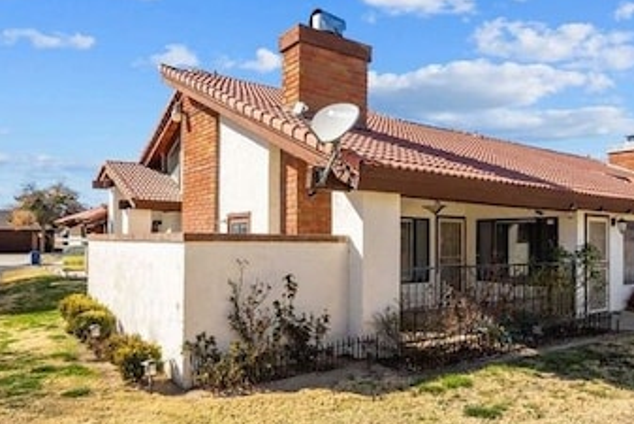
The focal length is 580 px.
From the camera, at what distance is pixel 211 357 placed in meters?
8.58

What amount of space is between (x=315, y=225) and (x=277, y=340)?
2743 millimetres

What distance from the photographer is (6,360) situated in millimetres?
10732

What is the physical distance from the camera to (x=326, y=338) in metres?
9.74

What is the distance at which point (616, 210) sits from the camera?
1441cm

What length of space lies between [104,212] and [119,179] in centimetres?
1139

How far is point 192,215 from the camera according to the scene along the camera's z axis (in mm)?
15192

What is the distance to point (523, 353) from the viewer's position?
10311 millimetres

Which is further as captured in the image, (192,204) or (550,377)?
(192,204)

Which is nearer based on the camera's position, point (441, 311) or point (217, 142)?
point (441, 311)

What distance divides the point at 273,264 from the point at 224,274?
83cm

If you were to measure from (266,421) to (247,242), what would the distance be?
301cm

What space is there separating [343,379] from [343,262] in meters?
2.15

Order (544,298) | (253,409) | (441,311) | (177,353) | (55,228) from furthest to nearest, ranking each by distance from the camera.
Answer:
(55,228), (544,298), (441,311), (177,353), (253,409)

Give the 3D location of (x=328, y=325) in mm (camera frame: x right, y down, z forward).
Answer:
(204, 1929, 9787)

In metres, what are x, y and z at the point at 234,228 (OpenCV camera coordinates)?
(-1.82, 0.41, 13.13)

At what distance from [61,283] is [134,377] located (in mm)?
17754

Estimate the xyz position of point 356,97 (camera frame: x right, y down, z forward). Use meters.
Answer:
(0.92, -2.58, 13.44)

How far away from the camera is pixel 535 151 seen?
2096cm

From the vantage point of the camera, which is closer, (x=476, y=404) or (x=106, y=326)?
(x=476, y=404)

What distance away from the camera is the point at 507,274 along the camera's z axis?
12.5 m

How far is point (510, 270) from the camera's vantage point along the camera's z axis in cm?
1249

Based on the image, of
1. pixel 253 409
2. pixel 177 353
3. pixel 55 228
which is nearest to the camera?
pixel 253 409
